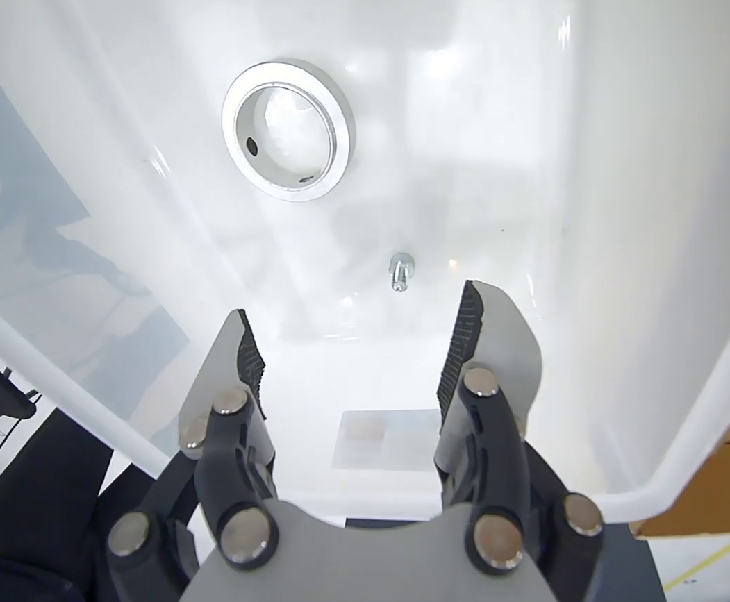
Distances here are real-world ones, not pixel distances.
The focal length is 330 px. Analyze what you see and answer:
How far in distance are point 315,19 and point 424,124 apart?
1.99 inches

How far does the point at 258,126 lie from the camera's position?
138 millimetres

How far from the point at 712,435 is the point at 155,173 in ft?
0.740

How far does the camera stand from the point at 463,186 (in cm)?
14.2

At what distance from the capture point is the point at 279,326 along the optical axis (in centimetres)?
21.5

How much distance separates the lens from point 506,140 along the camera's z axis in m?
0.128

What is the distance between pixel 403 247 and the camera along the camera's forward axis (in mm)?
165

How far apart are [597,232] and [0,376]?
1.691m

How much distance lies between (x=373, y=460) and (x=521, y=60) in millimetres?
168

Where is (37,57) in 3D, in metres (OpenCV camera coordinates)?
(-0.136, -0.101, 0.132)

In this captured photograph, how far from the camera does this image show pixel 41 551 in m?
0.514

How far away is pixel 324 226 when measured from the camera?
0.165 meters

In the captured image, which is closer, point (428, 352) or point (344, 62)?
point (344, 62)

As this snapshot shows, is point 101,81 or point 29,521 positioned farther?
point 29,521

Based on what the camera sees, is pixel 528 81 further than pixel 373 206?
No

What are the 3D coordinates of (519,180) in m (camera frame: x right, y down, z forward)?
(0.063, -0.050, 0.137)

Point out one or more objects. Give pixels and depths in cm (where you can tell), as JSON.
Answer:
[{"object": "small metal stud", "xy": [401, 273], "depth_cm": 16.1}, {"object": "metal ring", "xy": [342, 142]}]

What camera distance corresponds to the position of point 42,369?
10.4cm
